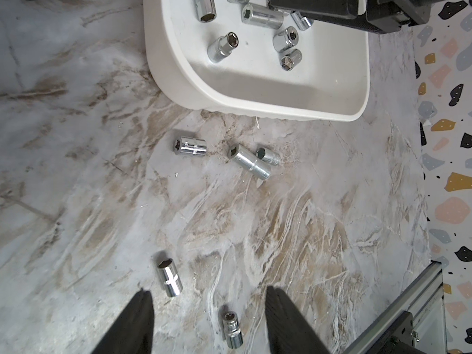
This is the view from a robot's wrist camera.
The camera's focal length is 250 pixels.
> How much should the claw move across and up or down to aim at the short socket seen at (284, 40) (inches)? A rough figure will do.
Right by 3 inches / up by 3 inches.
> What is the remaining forward travel for the fingers to reach the short socket seen at (284, 40) (inches)? A rough figure will do.
Around 9 inches.
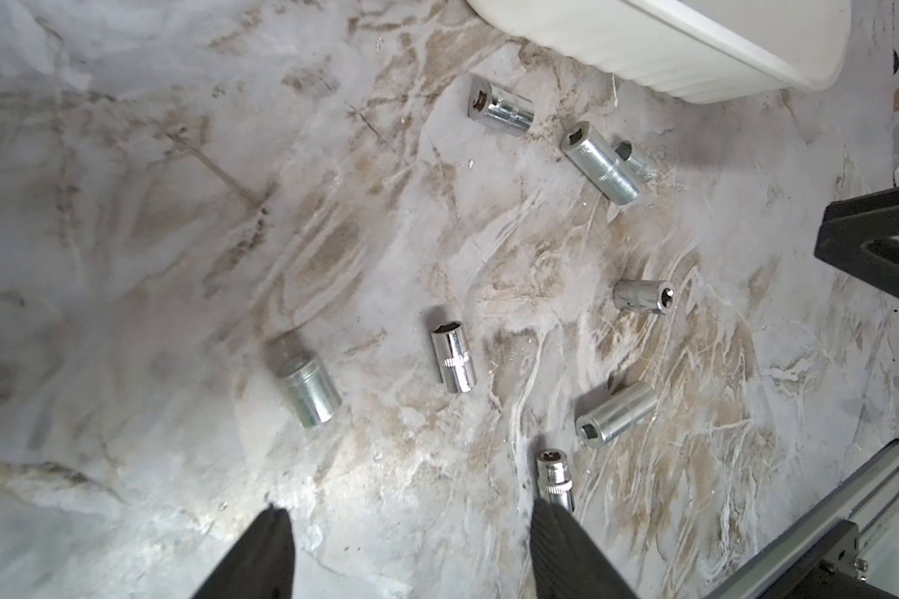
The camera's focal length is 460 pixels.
> What is the remaining forward travel for the fingers to reach the short socket seen at (446, 337) (inches)? A rough figure will do.
Around 3 inches.
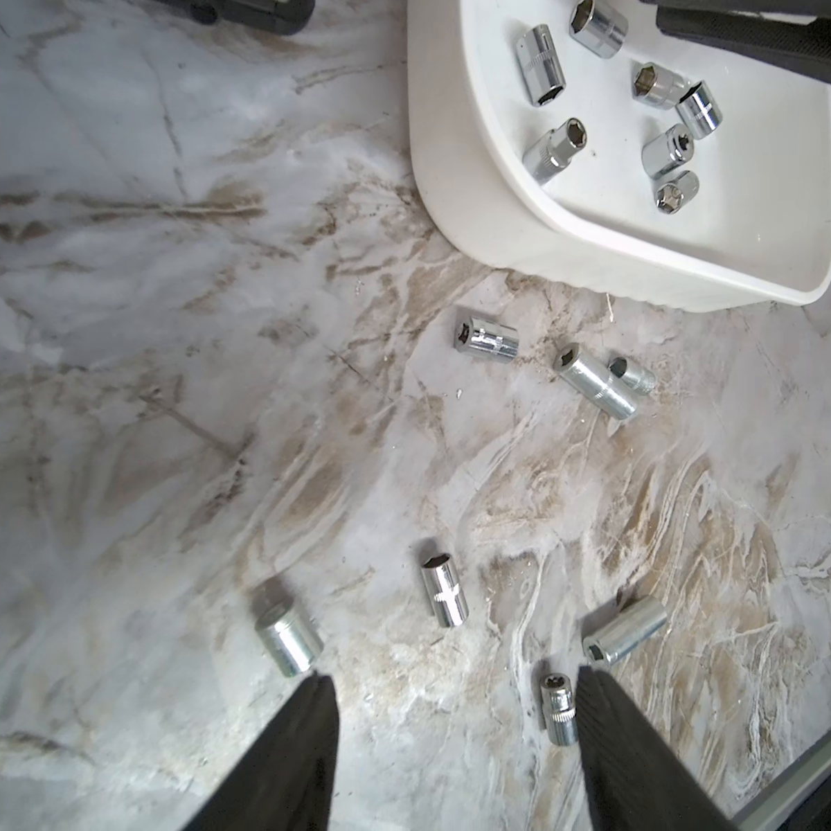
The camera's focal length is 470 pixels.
> What is the remaining forward travel for the fingers to reach the small socket seen at (538, 59) (inches)? A rough figure will do.
Around 8 inches.
